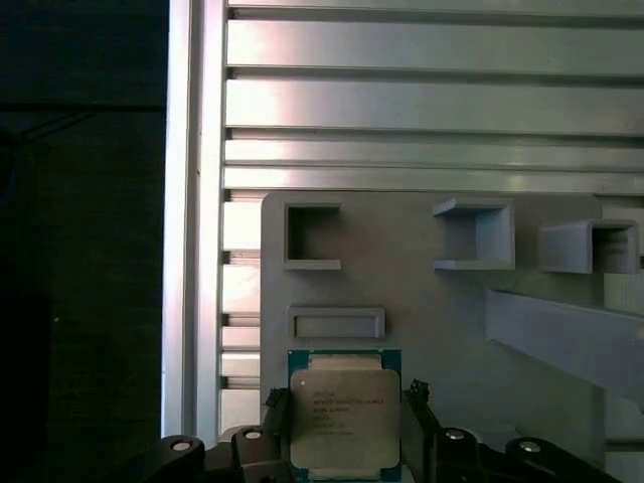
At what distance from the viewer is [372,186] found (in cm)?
25.7

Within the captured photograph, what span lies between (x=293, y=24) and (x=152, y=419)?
3.622 feet

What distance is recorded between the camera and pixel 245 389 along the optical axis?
253 mm

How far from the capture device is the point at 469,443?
110mm

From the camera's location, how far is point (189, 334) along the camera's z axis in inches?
10.05

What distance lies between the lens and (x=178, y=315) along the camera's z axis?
0.830 feet

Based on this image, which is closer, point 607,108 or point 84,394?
point 607,108

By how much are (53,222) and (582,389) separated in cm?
123.7

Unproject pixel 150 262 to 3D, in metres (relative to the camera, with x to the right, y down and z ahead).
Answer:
(-0.462, 0.041, 1.079)

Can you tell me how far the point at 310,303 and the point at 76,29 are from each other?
1.265 meters

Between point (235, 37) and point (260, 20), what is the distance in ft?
0.065

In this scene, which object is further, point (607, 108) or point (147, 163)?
point (147, 163)

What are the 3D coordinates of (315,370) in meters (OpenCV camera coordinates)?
(-0.002, 0.048, 0.155)

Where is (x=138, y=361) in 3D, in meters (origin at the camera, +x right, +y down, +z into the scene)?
(-0.493, 0.310, 1.072)

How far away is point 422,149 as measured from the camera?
0.258 meters

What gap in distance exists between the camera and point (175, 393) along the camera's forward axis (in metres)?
0.252

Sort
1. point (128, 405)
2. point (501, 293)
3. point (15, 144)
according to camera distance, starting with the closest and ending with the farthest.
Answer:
point (501, 293)
point (15, 144)
point (128, 405)

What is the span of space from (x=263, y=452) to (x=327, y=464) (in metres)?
0.060

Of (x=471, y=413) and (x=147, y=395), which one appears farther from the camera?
(x=147, y=395)

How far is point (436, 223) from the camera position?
0.823 feet

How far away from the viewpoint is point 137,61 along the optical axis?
3.594 feet

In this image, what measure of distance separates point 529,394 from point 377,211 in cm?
15.1

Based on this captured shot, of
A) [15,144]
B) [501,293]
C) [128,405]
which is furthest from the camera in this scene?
[128,405]
